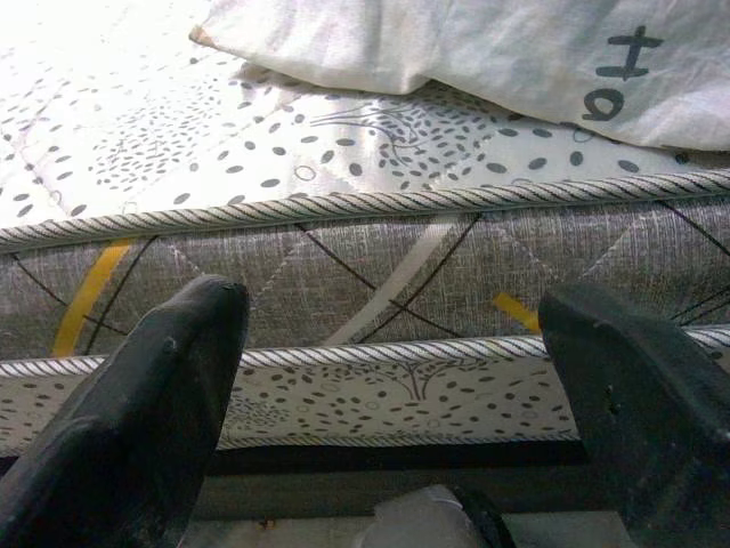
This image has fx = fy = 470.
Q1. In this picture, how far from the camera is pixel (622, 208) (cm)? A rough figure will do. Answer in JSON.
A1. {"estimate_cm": 18}

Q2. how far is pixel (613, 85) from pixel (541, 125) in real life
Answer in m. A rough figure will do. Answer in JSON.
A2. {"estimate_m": 0.03}

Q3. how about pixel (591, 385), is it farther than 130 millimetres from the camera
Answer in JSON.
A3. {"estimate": false}

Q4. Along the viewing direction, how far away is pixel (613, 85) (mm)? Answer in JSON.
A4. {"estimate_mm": 183}

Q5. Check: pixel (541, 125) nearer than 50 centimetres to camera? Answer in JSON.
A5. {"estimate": true}

